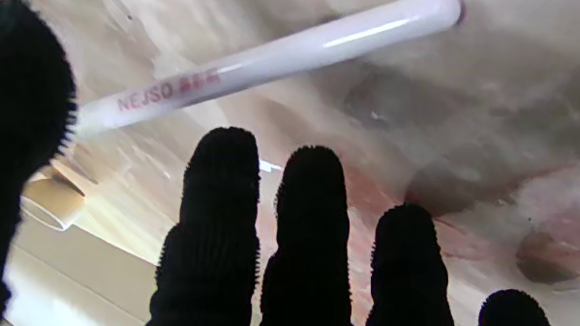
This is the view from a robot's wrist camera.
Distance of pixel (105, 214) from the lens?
68.3 centimeters, roughly.
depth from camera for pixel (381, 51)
The camera is 12.5 centimeters from pixel (381, 51).
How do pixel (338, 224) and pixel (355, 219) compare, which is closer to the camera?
Pixel (338, 224), by the look of it.
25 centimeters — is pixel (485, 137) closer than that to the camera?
yes
